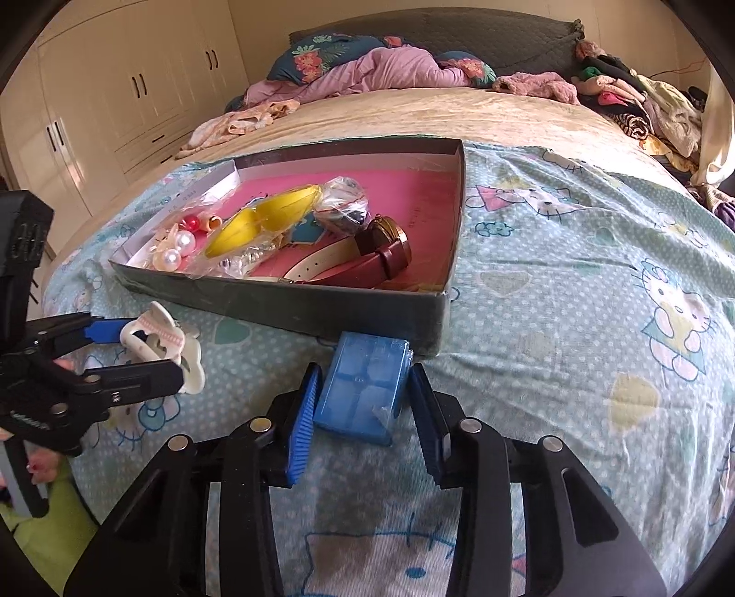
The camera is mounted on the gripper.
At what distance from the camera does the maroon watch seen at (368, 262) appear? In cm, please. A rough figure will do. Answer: Roughly 13 cm from the viewpoint.
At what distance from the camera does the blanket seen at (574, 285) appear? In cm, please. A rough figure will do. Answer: Roughly 13 cm from the viewpoint.
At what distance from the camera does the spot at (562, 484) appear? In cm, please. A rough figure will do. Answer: Roughly 5 cm from the viewpoint.
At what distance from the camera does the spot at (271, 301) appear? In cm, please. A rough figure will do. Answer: Roughly 13 cm from the viewpoint.
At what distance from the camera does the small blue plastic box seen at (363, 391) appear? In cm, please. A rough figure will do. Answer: Roughly 10 cm from the viewpoint.
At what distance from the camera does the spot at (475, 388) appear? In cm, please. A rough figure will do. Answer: Roughly 11 cm from the viewpoint.
